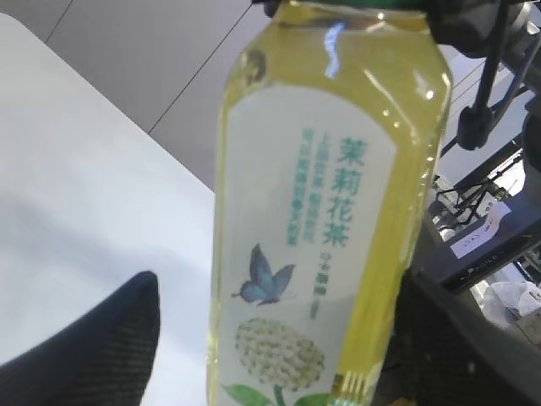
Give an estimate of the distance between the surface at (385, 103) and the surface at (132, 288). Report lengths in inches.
Looks like 2.9 inches.
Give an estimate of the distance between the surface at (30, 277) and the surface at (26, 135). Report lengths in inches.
Looks like 8.6 inches.
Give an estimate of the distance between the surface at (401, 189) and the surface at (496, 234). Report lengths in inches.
Looks like 15.5 inches.
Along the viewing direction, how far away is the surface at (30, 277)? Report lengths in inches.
It's about 15.8 inches away.
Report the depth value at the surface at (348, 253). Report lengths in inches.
3.9 inches.
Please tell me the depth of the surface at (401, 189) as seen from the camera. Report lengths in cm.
Close to 9.2 centimetres.
